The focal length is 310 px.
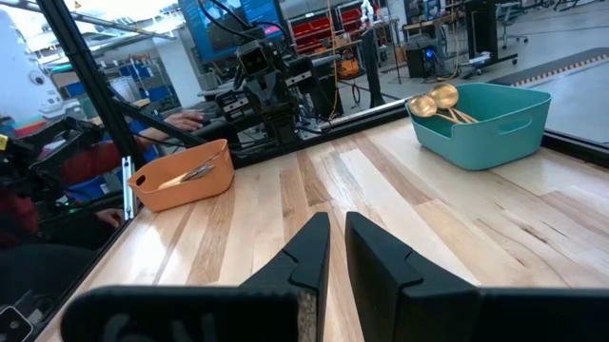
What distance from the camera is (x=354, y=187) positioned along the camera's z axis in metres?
0.50

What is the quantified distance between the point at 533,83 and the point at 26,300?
397.3cm

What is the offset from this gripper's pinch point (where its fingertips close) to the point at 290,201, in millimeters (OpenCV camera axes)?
(-41, 31, 407)

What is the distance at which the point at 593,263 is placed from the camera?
258 mm

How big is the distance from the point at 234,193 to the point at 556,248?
0.51 meters

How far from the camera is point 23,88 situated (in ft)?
10.10

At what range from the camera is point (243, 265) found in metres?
0.39

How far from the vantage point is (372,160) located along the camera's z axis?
57.9 cm

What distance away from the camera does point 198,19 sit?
1411 mm

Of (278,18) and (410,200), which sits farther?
(278,18)

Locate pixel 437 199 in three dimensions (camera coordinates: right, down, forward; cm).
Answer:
(16.9, 3.7, 40.6)

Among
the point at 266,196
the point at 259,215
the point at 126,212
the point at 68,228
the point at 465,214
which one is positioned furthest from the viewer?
the point at 68,228

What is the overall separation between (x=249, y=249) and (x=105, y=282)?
0.22 m

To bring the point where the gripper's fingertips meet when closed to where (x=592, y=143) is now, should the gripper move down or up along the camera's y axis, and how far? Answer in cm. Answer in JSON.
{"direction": "up", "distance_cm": 5.4}

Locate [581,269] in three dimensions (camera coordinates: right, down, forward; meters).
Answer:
(0.229, 0.082, 0.257)

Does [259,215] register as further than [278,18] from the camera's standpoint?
No

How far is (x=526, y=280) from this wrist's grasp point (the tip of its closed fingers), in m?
0.24

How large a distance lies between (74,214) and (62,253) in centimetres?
26.2

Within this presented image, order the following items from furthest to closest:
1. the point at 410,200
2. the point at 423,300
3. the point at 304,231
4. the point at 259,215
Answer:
the point at 259,215 → the point at 410,200 → the point at 304,231 → the point at 423,300

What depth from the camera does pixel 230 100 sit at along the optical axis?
57.0cm

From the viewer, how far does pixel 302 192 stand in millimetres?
539

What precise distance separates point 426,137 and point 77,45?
27.93 inches

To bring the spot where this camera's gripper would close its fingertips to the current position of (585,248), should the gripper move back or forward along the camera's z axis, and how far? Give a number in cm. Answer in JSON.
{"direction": "forward", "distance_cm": 16.4}

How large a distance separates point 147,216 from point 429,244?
557 millimetres

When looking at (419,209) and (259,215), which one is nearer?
(419,209)

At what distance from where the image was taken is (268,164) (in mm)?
720

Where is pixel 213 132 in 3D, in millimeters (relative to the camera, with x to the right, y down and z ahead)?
(-319, -132, 1031)
